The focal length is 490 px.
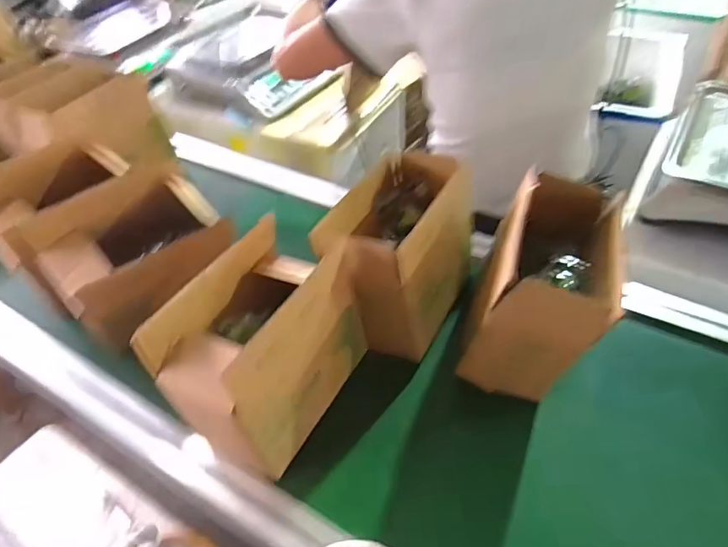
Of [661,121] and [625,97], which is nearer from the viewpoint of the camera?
[661,121]

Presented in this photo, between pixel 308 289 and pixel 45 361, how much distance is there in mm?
437

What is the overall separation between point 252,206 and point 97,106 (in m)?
0.280

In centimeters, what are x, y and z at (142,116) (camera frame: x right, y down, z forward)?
(-36.3, -25.7, 83.0)

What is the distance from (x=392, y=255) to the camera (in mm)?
462

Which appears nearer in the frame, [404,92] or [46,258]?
[46,258]

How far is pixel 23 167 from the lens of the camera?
0.645m

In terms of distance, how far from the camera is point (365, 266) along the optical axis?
1.587 ft

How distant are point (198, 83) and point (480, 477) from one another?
3.452 ft

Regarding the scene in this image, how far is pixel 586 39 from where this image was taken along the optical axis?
2.236 ft

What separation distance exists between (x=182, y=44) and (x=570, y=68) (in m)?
0.987

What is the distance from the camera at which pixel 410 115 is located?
1375 mm

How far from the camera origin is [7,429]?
1027 millimetres

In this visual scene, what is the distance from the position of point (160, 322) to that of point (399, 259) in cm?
22.7

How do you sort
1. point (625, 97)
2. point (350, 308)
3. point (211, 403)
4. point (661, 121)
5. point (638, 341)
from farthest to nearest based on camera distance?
point (625, 97)
point (661, 121)
point (638, 341)
point (350, 308)
point (211, 403)

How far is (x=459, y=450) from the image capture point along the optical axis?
2.203ft

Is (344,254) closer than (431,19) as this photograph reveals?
Yes

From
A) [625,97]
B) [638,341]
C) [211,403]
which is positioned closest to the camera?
[211,403]

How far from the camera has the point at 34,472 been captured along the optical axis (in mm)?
591

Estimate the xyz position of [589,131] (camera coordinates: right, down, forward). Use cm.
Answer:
(39.6, -24.9, 85.3)

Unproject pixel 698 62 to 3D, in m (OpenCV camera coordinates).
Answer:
(0.992, -0.621, 1.430)

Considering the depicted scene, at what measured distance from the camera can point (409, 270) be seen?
0.481 m

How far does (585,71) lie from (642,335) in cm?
39.0
